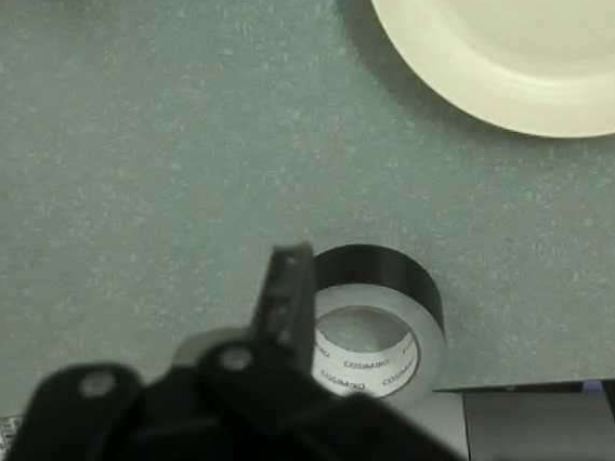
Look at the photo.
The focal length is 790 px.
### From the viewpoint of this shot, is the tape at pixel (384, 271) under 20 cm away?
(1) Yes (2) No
(2)

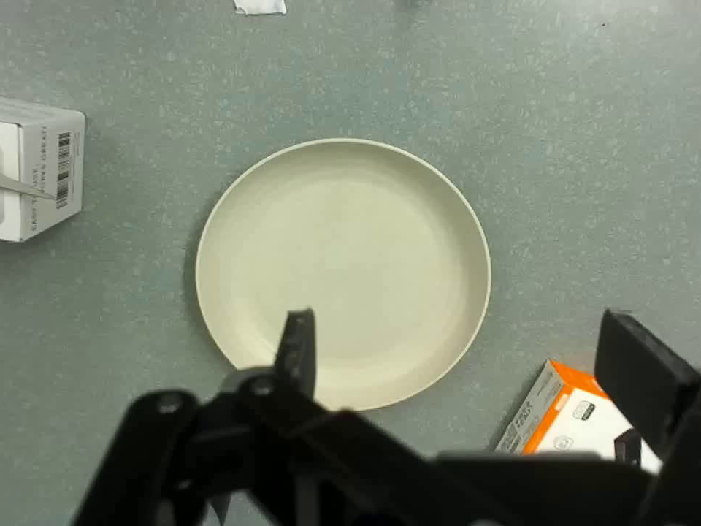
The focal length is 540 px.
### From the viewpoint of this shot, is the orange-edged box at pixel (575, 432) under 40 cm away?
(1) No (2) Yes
(1)

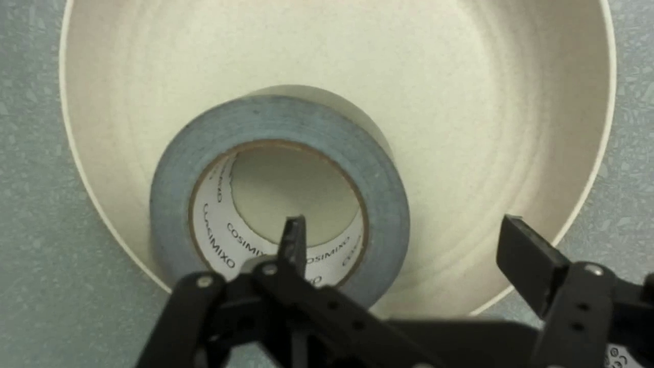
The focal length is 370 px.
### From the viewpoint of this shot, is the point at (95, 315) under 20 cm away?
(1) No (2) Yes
(1)

